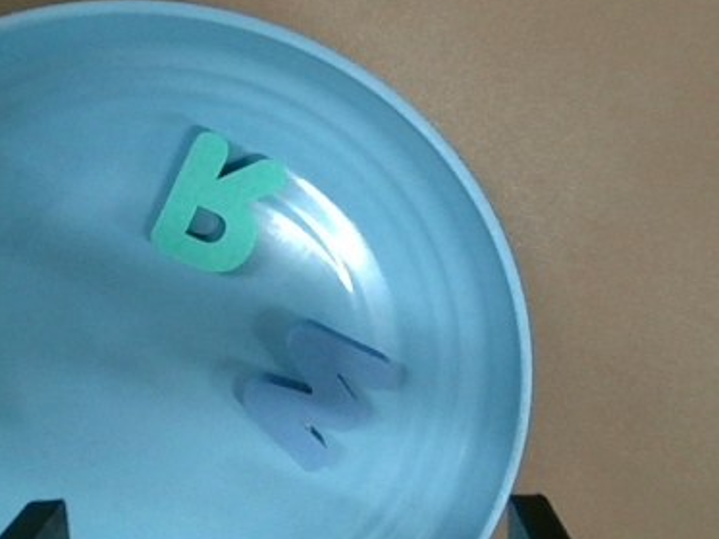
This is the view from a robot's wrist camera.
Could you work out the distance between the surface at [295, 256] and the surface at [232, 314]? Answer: about 23 millimeters
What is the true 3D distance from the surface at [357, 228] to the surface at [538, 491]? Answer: about 105 millimeters
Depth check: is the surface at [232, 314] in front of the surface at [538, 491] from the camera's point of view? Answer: yep
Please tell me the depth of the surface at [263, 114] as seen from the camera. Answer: about 187 millimeters
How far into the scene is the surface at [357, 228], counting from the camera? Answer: about 202 millimeters
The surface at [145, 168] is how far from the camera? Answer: about 189 millimeters
